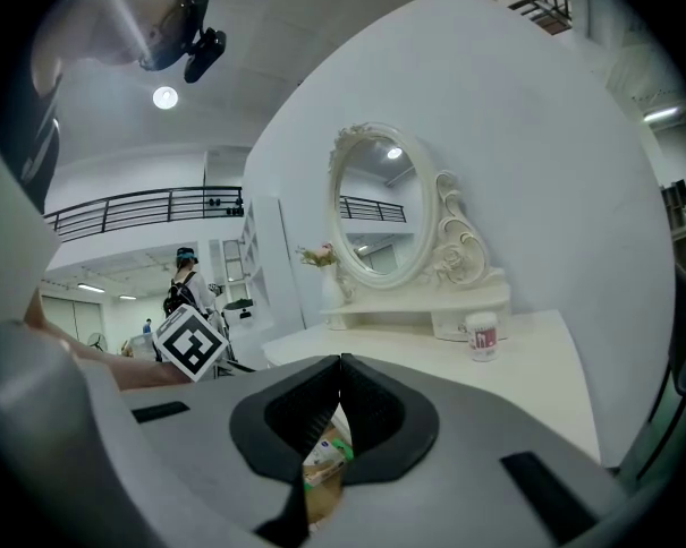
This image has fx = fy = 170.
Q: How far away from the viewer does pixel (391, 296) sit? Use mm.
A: 609
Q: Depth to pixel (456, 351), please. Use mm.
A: 299
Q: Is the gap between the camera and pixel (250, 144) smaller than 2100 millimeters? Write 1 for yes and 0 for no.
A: 0
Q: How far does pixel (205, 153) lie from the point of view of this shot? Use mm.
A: 3044
